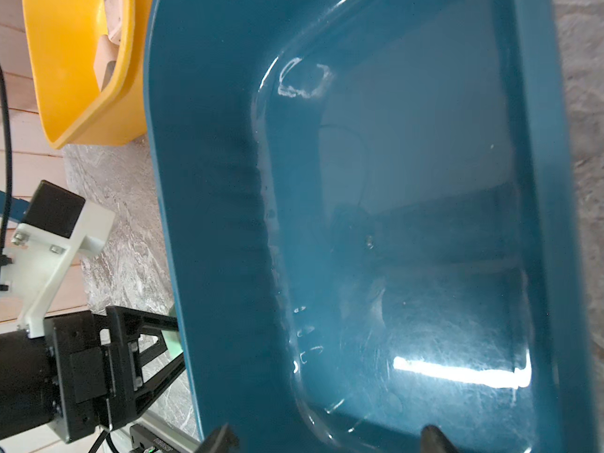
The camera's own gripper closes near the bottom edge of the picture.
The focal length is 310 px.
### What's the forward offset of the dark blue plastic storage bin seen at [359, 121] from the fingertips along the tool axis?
Around 0.108 m forward.

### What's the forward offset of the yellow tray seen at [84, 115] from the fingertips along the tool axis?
Around 0.180 m forward.

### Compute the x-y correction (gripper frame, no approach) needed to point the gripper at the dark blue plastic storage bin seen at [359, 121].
It's 0.013 m right and 0.078 m up in the gripper's frame.

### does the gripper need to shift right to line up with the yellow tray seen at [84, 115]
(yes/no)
No

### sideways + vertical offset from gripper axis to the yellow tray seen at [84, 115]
The alignment correction needed for the yellow tray seen at [84, 115] in the gripper's own frame is 0.176 m left and 0.078 m up.

